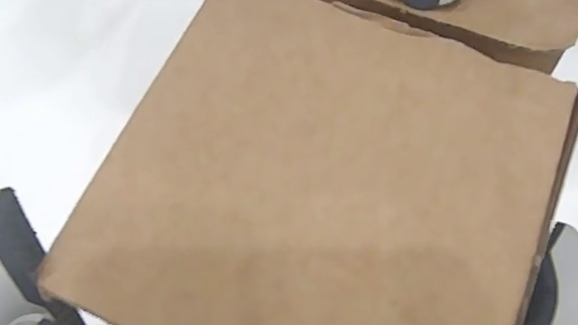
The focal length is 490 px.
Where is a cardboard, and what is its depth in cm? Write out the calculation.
Location: (320, 208)
Edges: (132, 115), (544, 248)
Apparent size = √((544 - 132)² + (248 - 115)²) = 433 px
Real size ≈ 8.5 cm
Depth = focal length × real size / apparent size = 490 × 8.5 / 433 = 9.6 cm
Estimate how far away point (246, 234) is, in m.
0.087
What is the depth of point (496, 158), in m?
0.095
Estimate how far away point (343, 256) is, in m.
0.087
